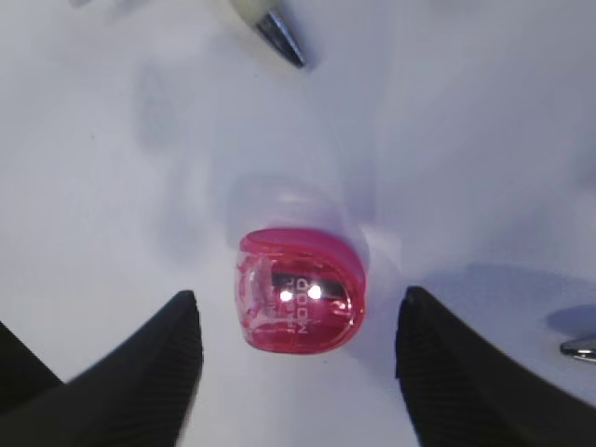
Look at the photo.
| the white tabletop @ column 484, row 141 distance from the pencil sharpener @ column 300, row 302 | 72 millimeters |
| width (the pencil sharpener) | 40 millimeters |
